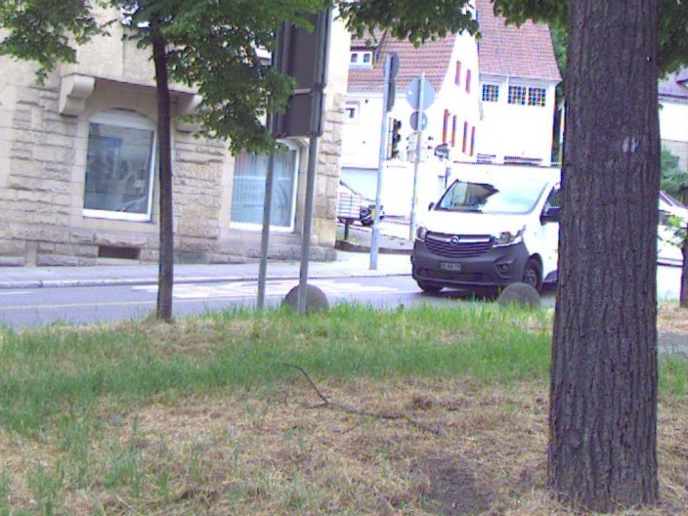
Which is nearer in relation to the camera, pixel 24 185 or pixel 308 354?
pixel 308 354

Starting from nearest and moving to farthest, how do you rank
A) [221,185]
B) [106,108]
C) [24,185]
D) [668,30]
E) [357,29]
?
1. [357,29]
2. [668,30]
3. [24,185]
4. [106,108]
5. [221,185]

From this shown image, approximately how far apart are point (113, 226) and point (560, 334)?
609 inches

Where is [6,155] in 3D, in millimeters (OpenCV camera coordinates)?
(-6316, -1821, 17313)

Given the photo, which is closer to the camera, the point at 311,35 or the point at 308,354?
the point at 308,354

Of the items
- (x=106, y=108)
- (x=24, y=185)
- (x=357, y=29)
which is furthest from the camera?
(x=106, y=108)

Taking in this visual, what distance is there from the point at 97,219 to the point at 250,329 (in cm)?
1145

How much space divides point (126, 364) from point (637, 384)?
324 cm

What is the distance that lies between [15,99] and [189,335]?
1152 cm

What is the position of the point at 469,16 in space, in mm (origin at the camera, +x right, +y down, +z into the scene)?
(732, -1386, 5801)

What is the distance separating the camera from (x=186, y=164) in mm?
19526

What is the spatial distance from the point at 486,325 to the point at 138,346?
11.5 feet

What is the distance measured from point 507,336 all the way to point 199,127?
10.7ft

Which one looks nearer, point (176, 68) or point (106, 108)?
point (176, 68)

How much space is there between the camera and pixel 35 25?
25.1 feet

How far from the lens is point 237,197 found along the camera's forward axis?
21039 millimetres

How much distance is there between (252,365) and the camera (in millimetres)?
6107

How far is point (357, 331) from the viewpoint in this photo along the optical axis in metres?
8.17

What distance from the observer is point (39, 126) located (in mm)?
17649

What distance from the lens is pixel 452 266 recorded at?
1557cm

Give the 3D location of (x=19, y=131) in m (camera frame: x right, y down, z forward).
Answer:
(-6.11, -2.28, 17.43)

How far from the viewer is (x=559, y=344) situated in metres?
4.19

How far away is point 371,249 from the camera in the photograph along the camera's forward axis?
23418 millimetres
